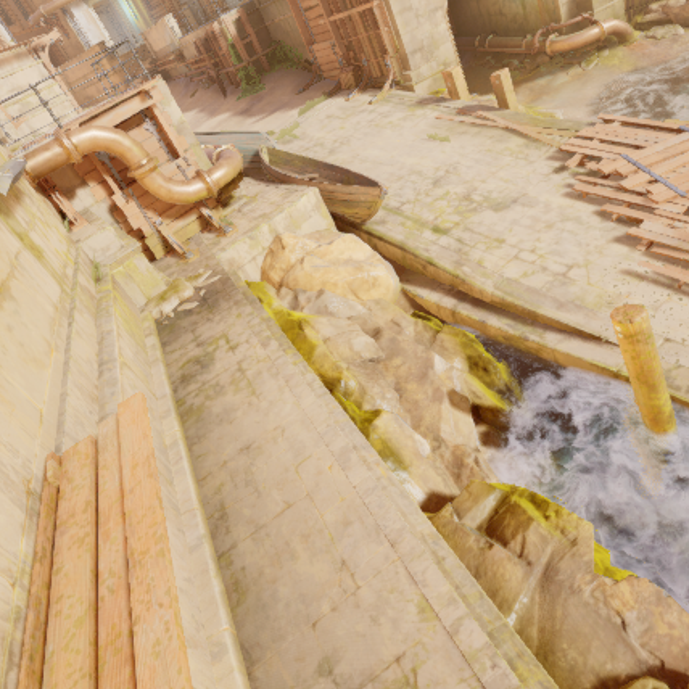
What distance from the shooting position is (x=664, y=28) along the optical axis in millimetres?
16788

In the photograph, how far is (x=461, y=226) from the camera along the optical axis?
36.3ft

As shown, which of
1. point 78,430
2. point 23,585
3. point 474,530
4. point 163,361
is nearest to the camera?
point 23,585

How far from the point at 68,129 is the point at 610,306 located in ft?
35.6

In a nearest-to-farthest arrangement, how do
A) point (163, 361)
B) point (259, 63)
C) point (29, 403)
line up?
point (29, 403)
point (163, 361)
point (259, 63)

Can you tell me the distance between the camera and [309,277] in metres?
10.5

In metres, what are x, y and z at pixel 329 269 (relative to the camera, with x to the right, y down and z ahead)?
(-0.32, -1.60, 10.56)

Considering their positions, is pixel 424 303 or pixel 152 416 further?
pixel 424 303

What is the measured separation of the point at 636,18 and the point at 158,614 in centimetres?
2266

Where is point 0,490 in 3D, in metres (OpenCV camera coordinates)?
(-2.09, 0.87, 3.21)

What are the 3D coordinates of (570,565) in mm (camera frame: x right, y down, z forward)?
(2183, 2098, 5281)

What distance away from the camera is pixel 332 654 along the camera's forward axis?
3.93m

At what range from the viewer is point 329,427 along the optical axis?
559 centimetres

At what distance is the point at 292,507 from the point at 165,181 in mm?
8466

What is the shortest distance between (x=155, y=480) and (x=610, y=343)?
23.8ft

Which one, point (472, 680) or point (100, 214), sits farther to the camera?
point (100, 214)

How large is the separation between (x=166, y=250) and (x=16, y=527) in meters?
9.66

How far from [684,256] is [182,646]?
30.7 ft

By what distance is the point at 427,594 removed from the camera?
3.95m

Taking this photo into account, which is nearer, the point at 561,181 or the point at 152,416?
the point at 152,416

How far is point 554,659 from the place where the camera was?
15.6ft

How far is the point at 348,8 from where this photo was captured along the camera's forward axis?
16.8 metres

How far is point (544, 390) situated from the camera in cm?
923
